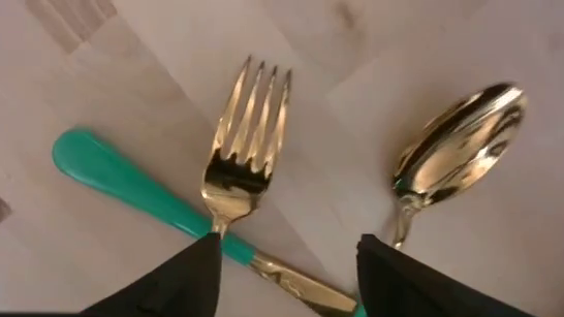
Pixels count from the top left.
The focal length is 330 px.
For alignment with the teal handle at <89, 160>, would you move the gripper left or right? left
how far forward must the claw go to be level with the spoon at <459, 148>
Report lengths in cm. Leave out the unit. 3.1
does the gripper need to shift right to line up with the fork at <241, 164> no
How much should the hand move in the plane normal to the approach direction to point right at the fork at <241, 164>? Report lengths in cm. 1.7 left, then 2.1 up
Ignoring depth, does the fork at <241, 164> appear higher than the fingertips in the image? yes
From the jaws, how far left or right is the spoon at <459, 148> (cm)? 6.8 right
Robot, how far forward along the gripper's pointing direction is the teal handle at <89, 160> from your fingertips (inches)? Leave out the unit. 1.3
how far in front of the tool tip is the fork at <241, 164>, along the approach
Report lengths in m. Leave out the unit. 0.021
